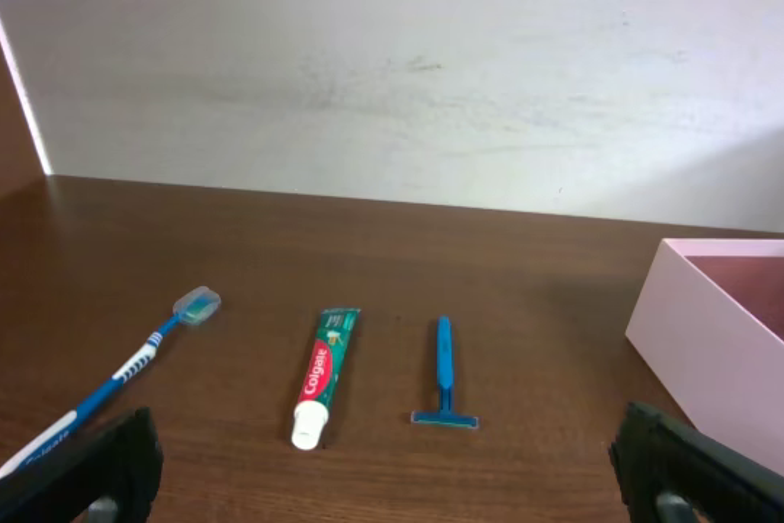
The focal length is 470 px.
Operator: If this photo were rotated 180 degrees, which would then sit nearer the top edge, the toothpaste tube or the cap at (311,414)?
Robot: The cap
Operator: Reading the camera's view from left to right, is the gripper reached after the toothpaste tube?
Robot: Yes
